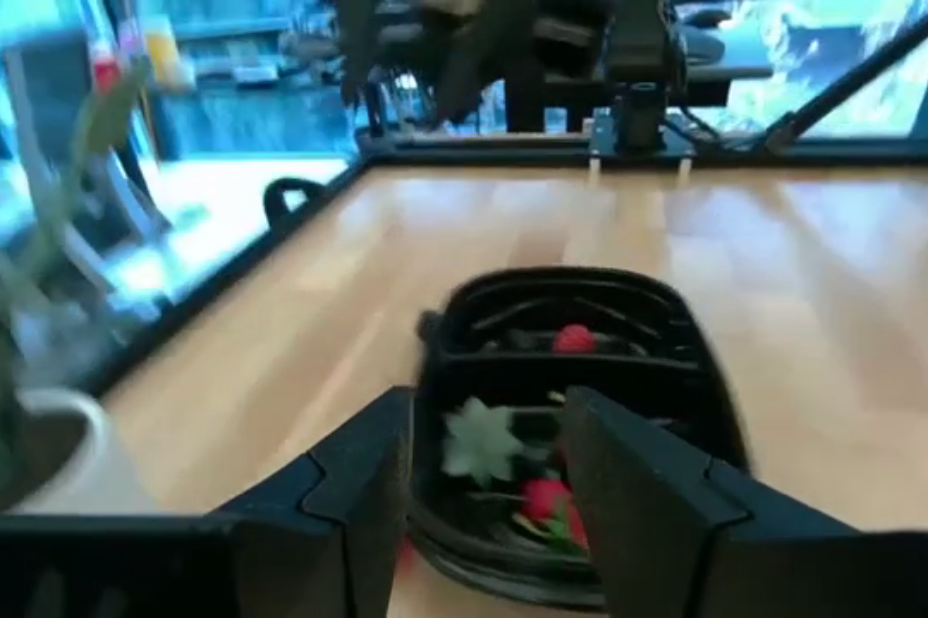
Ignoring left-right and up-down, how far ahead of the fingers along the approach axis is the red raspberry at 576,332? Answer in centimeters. 23.5
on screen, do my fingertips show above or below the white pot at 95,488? above
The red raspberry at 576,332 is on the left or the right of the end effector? right
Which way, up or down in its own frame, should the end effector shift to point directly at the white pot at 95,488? down
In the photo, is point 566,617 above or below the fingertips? below
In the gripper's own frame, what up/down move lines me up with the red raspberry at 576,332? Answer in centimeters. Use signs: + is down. +7.7
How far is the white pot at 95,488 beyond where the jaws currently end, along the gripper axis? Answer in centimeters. 9.0
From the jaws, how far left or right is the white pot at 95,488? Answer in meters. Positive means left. +0.151
